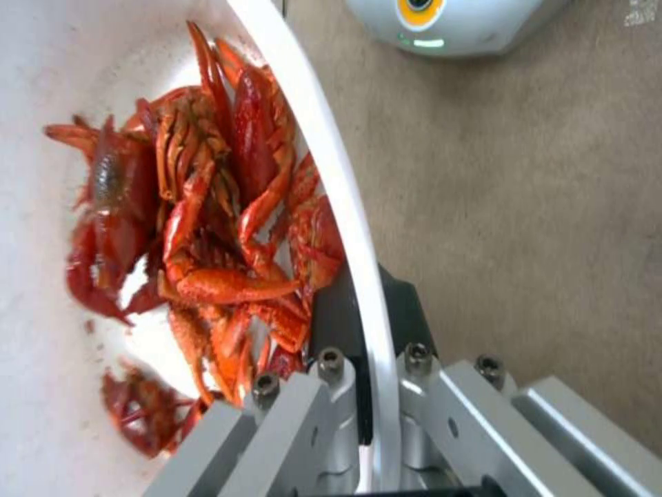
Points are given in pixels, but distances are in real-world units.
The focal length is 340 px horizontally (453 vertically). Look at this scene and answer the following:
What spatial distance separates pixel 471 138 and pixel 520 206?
0.553 feet

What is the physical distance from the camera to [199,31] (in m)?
0.149

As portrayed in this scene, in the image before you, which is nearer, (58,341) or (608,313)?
(58,341)

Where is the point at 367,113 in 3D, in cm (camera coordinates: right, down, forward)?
(10.8, -28.9, 96.2)

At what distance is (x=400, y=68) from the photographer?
897mm

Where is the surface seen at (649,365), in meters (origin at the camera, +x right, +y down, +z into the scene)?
(0.672, 0.184, 0.702)

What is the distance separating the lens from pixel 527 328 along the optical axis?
2.664ft

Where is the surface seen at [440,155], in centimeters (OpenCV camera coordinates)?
(28.6, -18.1, 87.3)

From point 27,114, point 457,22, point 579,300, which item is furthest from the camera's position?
point 579,300

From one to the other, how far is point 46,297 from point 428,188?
2.760 feet

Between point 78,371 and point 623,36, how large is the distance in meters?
0.930

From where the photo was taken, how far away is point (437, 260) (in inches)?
35.71

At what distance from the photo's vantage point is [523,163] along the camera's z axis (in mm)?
776

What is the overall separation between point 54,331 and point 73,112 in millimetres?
90

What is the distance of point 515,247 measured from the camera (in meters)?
0.804

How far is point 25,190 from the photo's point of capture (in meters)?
0.170

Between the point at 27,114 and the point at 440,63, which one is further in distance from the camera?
the point at 440,63

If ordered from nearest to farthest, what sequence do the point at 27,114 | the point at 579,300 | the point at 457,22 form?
the point at 27,114 < the point at 457,22 < the point at 579,300

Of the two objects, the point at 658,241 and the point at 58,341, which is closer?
the point at 58,341

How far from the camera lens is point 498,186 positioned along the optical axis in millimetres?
811

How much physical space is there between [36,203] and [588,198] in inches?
35.35

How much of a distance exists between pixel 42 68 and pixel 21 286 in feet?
0.283

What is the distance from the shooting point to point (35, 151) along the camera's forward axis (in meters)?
0.167
